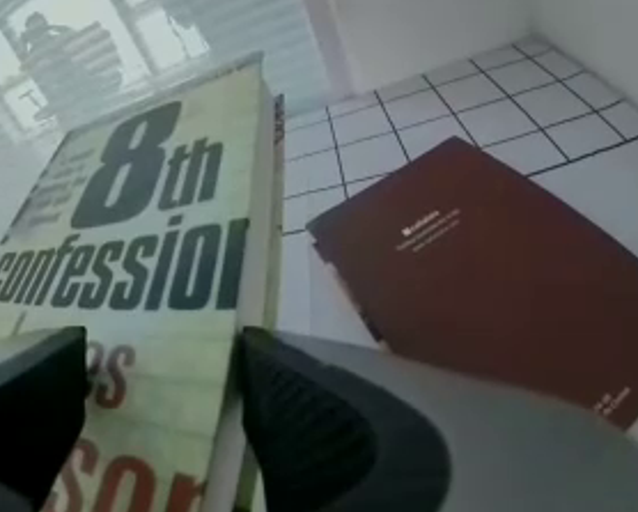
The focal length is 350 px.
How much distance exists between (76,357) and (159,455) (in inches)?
1.37

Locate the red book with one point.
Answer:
(508, 272)

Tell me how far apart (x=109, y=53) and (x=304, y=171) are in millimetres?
341

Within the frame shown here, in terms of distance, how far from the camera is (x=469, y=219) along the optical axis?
0.26 m

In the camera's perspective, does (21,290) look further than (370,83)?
No

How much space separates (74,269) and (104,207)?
0.03 meters

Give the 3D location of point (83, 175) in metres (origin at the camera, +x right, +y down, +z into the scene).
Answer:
(-0.101, -0.032, 0.125)

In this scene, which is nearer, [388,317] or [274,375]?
[274,375]

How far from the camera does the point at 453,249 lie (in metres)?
0.25

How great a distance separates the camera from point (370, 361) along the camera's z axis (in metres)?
0.08

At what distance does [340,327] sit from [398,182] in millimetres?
124

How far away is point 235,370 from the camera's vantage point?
0.10m

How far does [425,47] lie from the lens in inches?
16.80

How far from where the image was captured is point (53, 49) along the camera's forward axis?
13.94 inches

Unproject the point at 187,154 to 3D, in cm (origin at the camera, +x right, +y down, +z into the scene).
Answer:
(-4.8, -3.8, 12.2)

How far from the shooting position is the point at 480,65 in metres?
0.43

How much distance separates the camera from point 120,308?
4.00 inches

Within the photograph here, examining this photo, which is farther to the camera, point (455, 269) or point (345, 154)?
point (345, 154)
